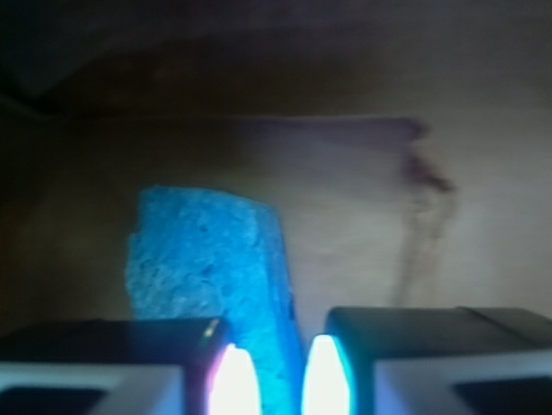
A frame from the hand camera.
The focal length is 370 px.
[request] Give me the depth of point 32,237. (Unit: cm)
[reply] roughly 8.7 cm
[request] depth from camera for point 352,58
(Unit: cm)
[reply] roughly 8.5 cm
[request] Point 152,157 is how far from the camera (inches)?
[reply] roughly 3.5 in
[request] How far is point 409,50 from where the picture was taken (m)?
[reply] roughly 0.085 m
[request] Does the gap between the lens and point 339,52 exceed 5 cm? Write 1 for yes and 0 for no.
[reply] 1
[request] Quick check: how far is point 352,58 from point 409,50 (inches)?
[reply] roughly 0.5 in
